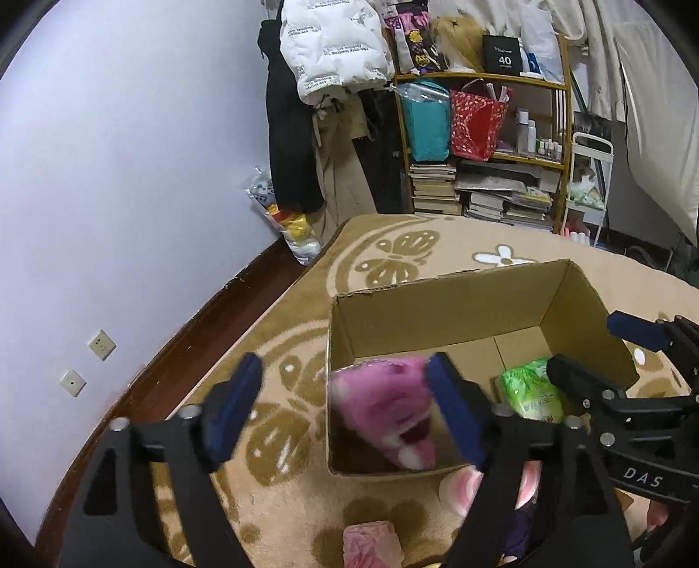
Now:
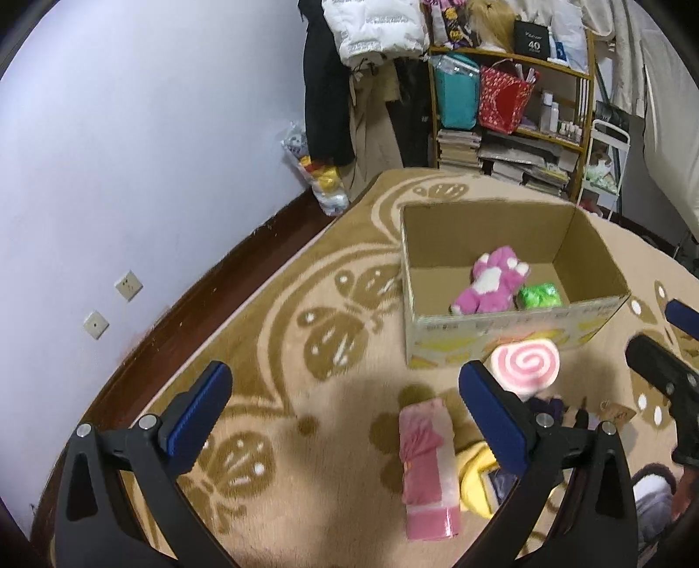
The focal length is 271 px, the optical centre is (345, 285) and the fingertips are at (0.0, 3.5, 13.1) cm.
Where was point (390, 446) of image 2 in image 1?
[334, 563]
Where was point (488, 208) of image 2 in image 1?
[453, 283]
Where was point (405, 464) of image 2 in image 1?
out of view
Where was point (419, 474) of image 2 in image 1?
out of view
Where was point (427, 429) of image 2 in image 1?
[369, 554]
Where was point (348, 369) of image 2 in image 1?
[289, 478]
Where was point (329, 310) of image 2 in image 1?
[272, 406]
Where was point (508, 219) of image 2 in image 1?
[481, 289]
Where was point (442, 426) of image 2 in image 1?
[387, 554]
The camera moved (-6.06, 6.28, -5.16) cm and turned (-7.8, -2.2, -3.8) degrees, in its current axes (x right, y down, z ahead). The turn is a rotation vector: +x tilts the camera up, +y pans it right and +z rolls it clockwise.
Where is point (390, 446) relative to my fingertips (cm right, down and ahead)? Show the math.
Same point in image 1: (334, 563)
Lens distortion: too large to triangulate
Depth ~ 22.1 cm
Right of the camera ~ 4.3 cm
Down from the camera ~ 15.3 cm
From the fingertips = (right, down, depth) - fingertips = (4.3, 15.3, 22.1) - (0.0, 3.5, 13.1) = (4.3, 11.8, 9.0) cm
Between the fingers? no
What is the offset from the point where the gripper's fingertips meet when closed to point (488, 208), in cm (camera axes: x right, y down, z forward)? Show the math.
Same point in image 1: (453, 283)
Lens distortion: too large to triangulate
Depth ~ 26.7 cm
Right of the camera ~ 16.2 cm
Down from the camera ~ -8.7 cm
From the fingertips = (right, down, depth) - fingertips = (16.2, -8.7, 26.7) - (0.0, 3.5, 13.1) = (16.2, -12.2, 13.6) cm
Between the fingers? no
